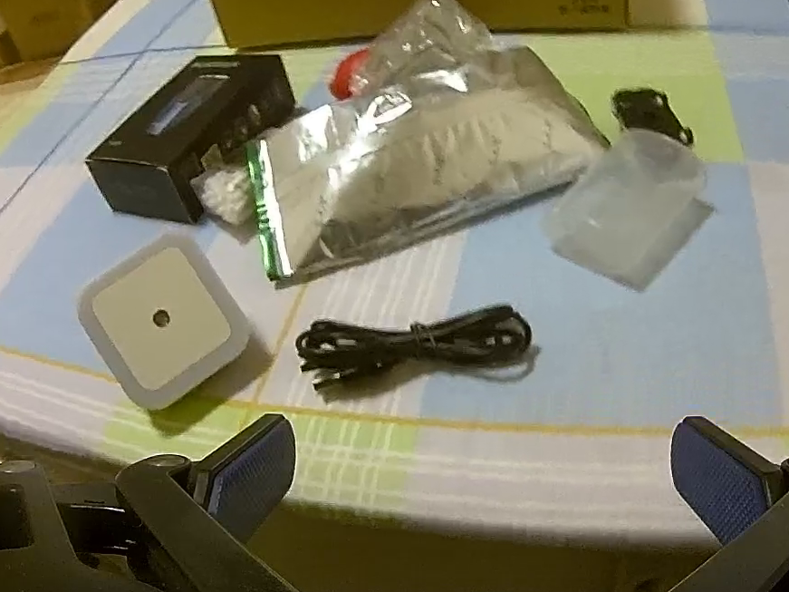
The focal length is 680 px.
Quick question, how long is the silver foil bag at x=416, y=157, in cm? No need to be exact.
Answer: 18 centimeters.
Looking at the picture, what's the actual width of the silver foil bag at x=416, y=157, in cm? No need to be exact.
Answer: 8 centimeters.
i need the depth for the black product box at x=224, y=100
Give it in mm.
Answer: 389 millimeters.
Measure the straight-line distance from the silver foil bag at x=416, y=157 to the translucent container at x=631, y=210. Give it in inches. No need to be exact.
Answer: 4 inches.
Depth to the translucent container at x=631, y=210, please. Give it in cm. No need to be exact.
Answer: 34 centimeters.
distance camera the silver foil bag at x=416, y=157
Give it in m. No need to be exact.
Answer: 0.34 meters.
